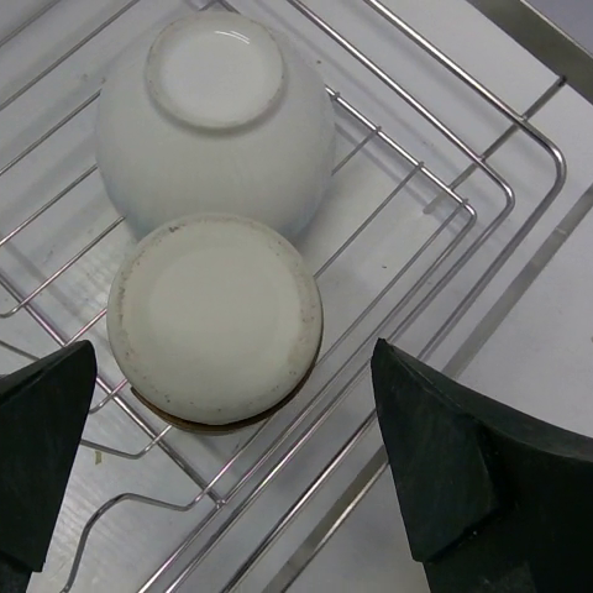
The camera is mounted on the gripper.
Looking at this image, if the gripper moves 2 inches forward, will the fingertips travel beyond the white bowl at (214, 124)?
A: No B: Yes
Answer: A: No
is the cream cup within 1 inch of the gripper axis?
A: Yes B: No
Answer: A: Yes
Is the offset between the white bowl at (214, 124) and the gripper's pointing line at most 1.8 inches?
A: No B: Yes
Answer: B: Yes
